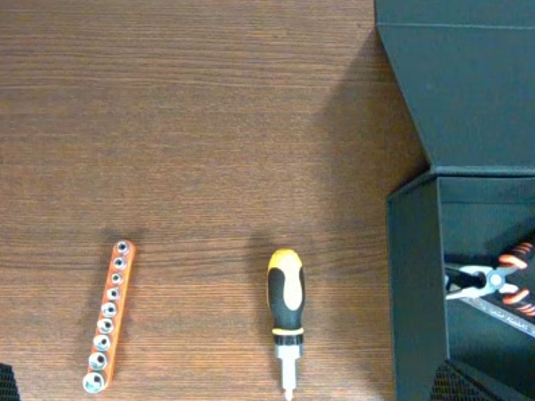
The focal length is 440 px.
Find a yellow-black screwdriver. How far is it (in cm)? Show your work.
Pixel: (285, 263)
Opposite edges: (284, 249), (291, 398)
Size in pixels = sqrt((291 - 284)^2 + (398 - 249)^2) = 149 px
Actual size ≈ 12.1 cm
Distance from the camera = focal length * actual size / size in pixels = 440 * 12.1 / 149 = 35.7 cm
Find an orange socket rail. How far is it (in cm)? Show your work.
Pixel: (113, 299)
Opposite edges: (94, 392), (129, 240)
Size in pixels = sqrt((129 - 94)^2 + (392 - 240)^2) = 156 px
Actual size ≈ 12.0 cm
Distance from the camera = focal length * actual size / size in pixels = 440 * 12.0 / 156 = 33.8 cm
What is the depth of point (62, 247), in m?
0.371
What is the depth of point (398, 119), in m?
0.398
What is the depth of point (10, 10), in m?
0.403
